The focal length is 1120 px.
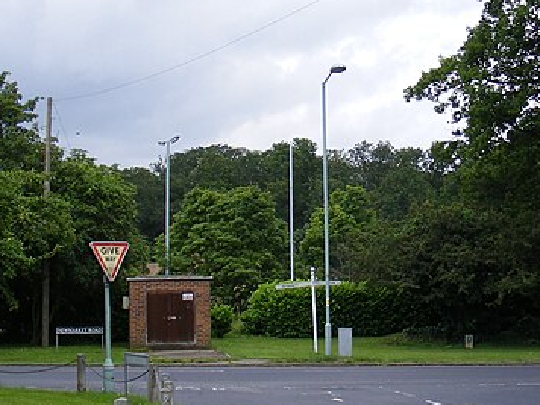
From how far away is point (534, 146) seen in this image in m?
38.5

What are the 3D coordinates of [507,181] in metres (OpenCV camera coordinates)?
(9.10, -0.81, 42.73)

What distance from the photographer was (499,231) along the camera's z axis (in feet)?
154

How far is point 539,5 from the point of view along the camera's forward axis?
38.3m

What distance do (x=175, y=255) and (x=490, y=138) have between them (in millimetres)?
40829

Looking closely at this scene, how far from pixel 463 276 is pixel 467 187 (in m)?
3.67

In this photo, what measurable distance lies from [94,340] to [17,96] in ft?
40.8

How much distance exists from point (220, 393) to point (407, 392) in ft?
14.7

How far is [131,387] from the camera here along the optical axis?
89.3 feet

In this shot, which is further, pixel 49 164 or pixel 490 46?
pixel 49 164

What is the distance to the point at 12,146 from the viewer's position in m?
51.2

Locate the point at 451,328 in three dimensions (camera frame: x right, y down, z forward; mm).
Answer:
(7804, 5416, 48206)

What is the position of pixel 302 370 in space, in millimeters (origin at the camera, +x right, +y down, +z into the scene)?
(1023, 5233, 35075)

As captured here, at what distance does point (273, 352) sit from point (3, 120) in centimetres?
1895

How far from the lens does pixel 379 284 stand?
1919 inches

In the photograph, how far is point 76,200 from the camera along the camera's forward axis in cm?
4974

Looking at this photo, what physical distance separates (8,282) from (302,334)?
1420 centimetres

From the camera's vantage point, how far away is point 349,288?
54.5 m

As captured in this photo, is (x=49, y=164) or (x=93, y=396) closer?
(x=93, y=396)

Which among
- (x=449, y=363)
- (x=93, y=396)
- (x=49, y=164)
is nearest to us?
(x=93, y=396)

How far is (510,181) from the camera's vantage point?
4263 cm

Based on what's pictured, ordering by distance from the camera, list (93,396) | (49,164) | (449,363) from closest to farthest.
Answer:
(93,396), (449,363), (49,164)
